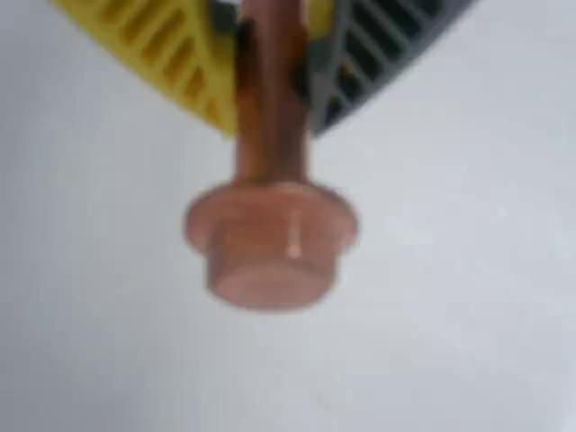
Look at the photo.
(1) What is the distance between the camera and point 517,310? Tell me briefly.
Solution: Around 0.221 metres.
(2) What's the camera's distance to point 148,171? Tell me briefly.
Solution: The depth is 0.213 metres.
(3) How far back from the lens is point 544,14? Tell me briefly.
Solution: Roughly 0.214 metres from the viewpoint.
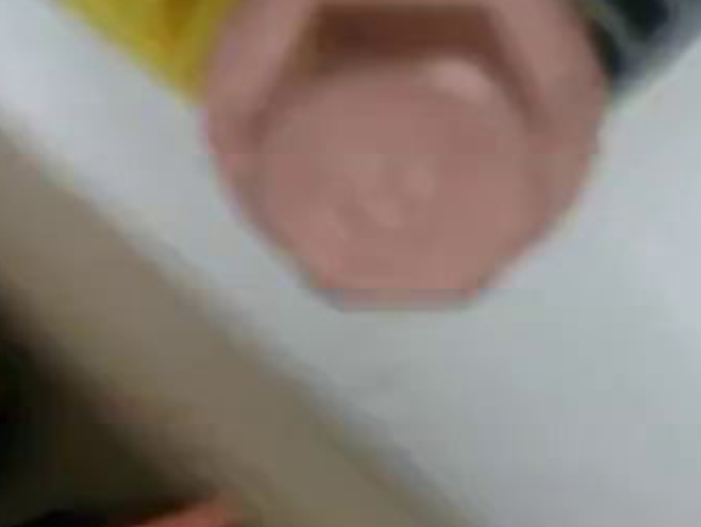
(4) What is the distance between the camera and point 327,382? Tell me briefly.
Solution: Around 0.250 metres.
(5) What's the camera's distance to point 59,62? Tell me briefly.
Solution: The depth is 0.247 metres.
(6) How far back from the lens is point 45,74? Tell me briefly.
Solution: Roughly 0.246 metres from the viewpoint.
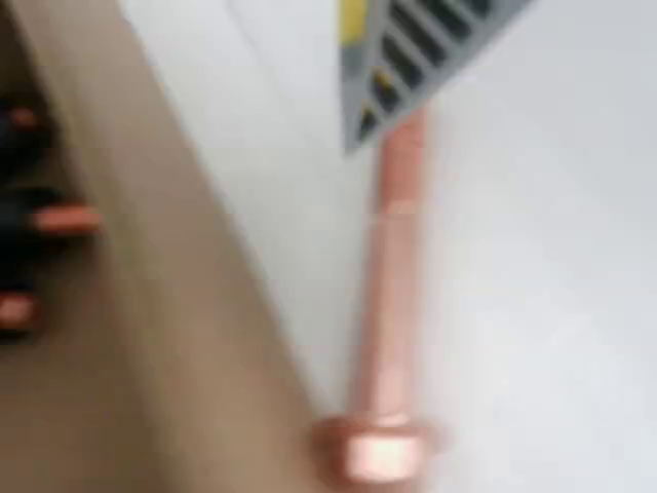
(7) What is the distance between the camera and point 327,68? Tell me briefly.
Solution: Around 0.190 metres.
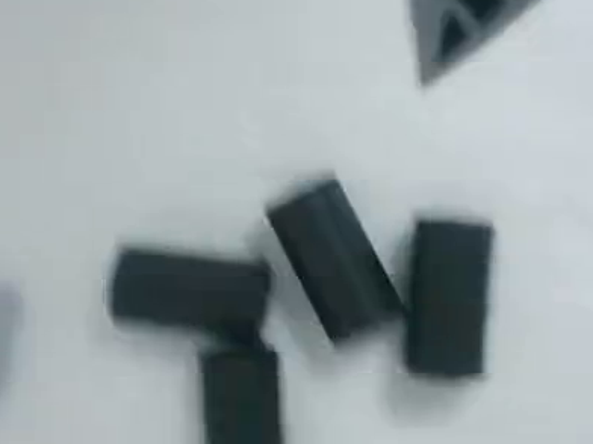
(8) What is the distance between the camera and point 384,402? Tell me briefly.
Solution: Around 0.297 metres.
